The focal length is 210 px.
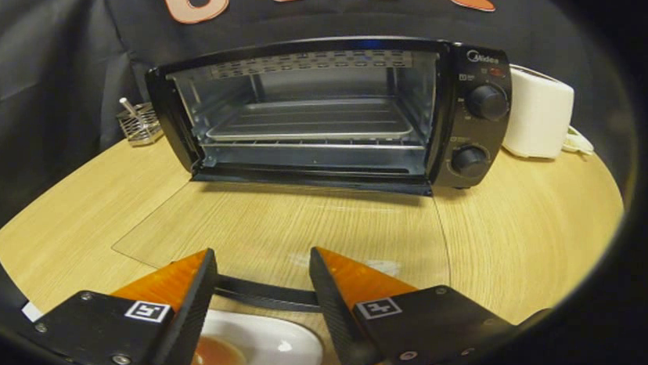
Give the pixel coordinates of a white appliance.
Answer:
(540, 113)

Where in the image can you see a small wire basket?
(140, 124)

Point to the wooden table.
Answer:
(505, 242)

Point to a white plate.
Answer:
(282, 352)

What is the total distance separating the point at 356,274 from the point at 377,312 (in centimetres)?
3.8

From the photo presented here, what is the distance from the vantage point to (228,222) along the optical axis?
20.4cm

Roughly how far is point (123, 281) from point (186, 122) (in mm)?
222

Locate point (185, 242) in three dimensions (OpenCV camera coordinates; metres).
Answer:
(-0.145, 0.067, 0.176)

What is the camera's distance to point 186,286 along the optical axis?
7.7cm

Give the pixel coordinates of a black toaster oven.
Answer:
(329, 110)

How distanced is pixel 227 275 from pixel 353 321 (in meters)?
0.135

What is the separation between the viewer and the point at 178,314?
5.6 cm

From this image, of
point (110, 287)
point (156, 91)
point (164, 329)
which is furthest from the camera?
point (156, 91)

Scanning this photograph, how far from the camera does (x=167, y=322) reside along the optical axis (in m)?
0.047

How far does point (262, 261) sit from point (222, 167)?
15.0cm

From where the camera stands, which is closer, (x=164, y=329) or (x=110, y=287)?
(x=164, y=329)

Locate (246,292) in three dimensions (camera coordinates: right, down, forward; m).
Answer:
(-0.057, 0.091, 0.140)

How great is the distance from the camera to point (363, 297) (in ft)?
0.292

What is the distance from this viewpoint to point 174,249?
6.56 inches

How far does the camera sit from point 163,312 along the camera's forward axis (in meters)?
0.049

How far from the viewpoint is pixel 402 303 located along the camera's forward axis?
0.079 m
